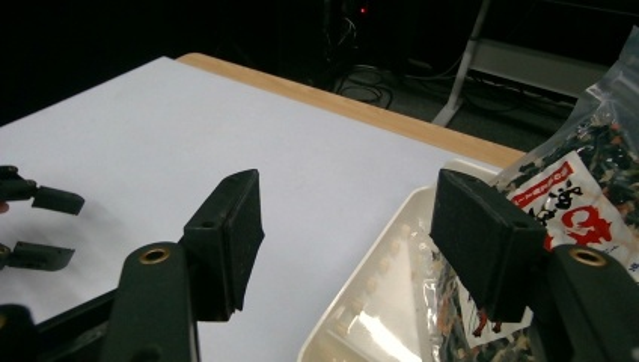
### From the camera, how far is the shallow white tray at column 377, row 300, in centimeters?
I'd estimate 29.9 centimeters.

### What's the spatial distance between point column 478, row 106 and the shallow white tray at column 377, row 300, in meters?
Close to 1.695 meters.

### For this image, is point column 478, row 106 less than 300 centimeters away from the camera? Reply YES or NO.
YES

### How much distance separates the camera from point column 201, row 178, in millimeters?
I'd estimate 419 millimeters.

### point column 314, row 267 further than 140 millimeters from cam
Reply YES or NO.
YES

